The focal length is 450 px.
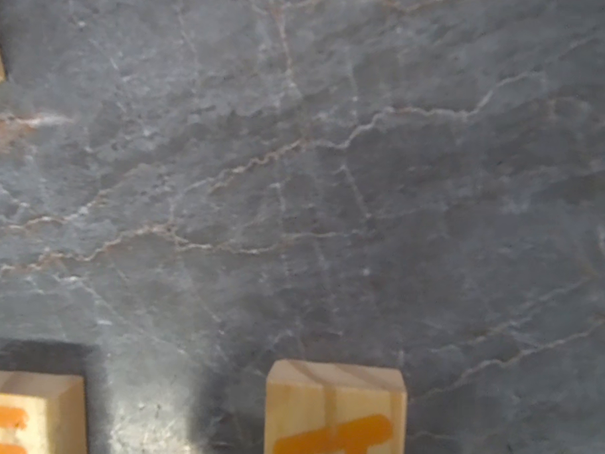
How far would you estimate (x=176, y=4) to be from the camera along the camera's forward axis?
0.348 feet

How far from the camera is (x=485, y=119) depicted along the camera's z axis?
10.2cm

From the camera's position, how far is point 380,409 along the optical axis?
3.52 inches

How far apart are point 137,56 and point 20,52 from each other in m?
0.03

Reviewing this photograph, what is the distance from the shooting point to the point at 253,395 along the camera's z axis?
10.7cm

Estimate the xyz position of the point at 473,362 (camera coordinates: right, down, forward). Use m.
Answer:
(0.038, 0.029, 0.104)

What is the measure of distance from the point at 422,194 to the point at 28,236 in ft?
0.32

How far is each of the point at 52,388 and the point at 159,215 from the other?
0.05 meters

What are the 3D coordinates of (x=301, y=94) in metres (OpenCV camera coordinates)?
(-0.001, -0.028, 0.105)

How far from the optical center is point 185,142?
0.350 feet

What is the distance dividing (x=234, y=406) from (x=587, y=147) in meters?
0.10

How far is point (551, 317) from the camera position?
102 mm

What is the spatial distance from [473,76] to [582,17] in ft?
0.07

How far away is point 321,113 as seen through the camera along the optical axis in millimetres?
105

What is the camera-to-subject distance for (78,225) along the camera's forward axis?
0.11 m

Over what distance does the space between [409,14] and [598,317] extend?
0.240ft

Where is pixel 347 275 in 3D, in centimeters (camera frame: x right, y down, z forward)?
(1.0, 1.1, 10.5)

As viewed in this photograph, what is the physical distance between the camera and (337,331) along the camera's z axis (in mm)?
106
